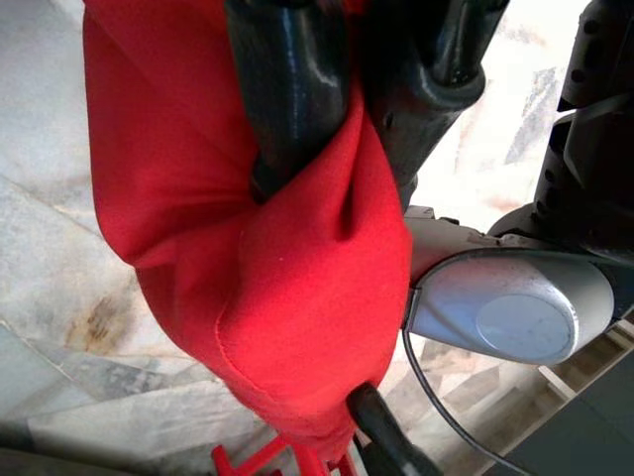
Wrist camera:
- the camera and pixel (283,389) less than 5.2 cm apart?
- nope
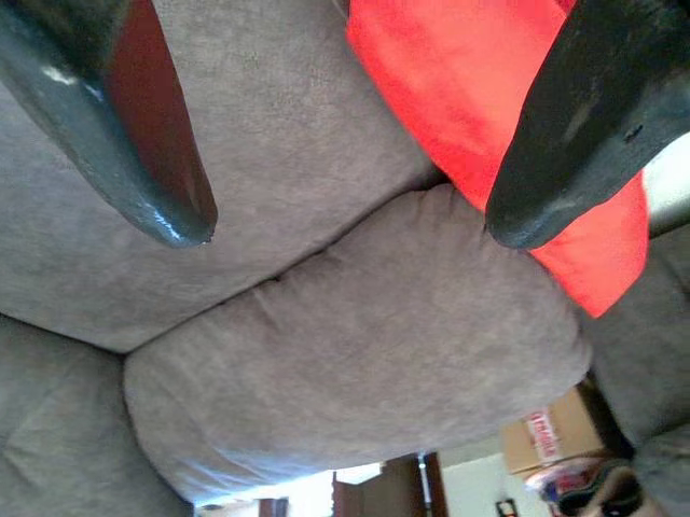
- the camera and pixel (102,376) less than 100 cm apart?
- yep
